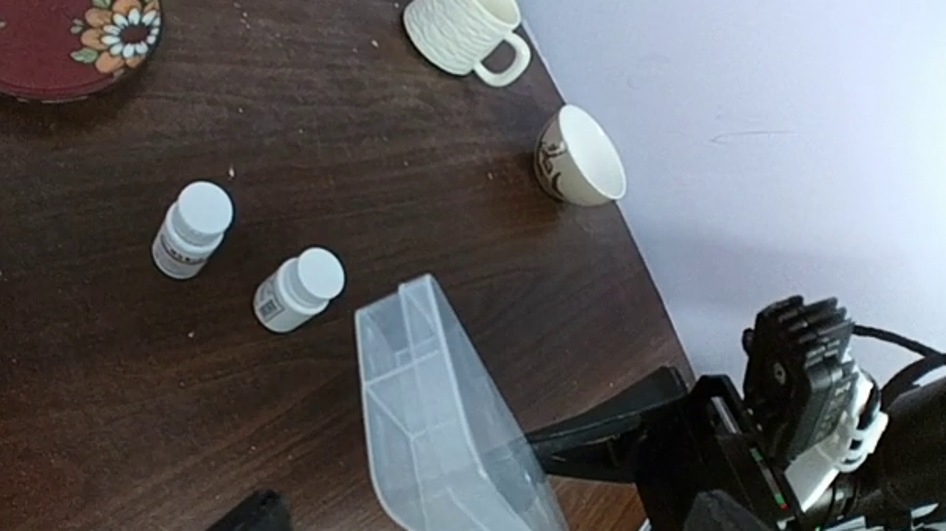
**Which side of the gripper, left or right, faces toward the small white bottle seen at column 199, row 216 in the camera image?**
left

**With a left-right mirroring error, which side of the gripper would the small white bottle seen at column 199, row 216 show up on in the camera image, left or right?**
right

